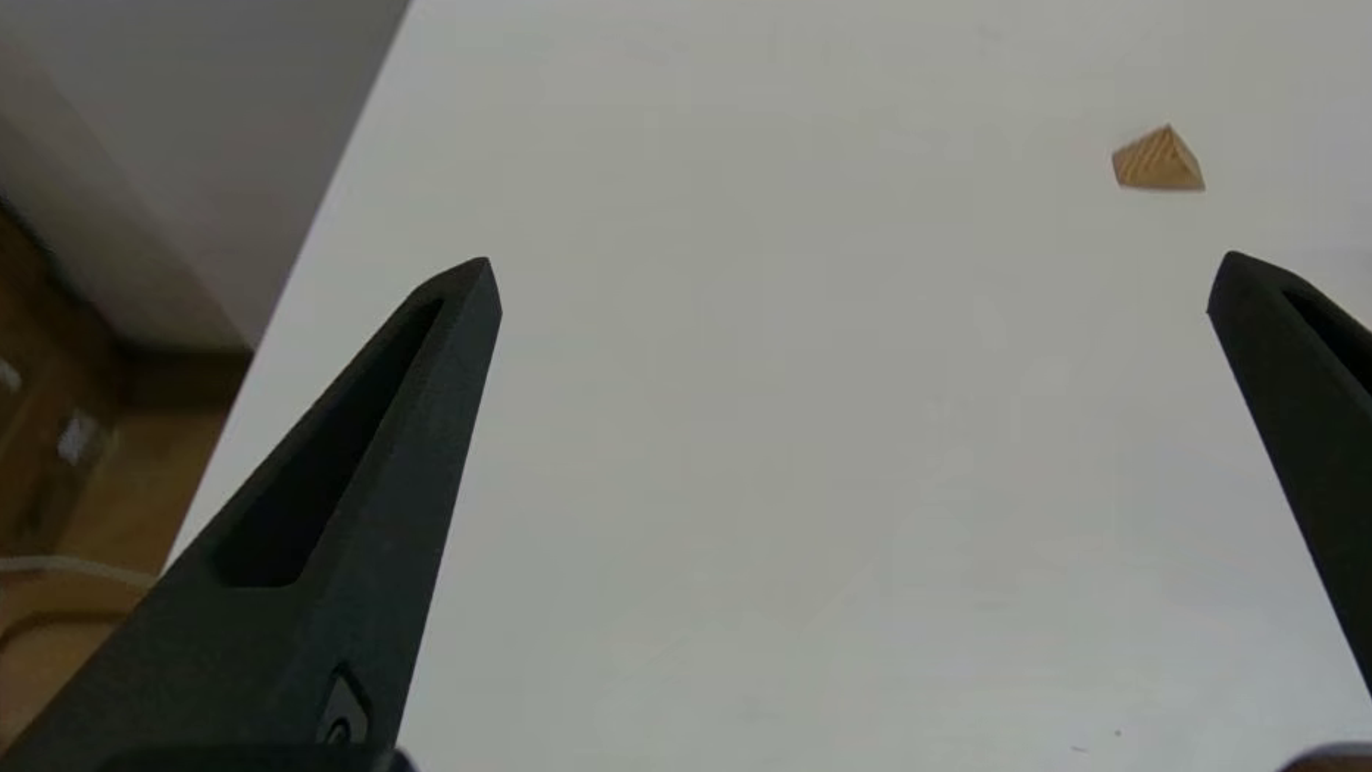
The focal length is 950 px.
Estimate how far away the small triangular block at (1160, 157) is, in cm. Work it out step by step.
True size: about 4.1 cm
Opposite edges: (1113, 157), (1194, 157)
Size in pixels = 1194 - 1113 = 81 px
Depth = focal length * true size / size in pixels = 950 * 4.1 / 81 = 48.1 cm
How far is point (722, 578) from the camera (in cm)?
37.4
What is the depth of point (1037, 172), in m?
0.517
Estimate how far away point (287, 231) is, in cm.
100.1
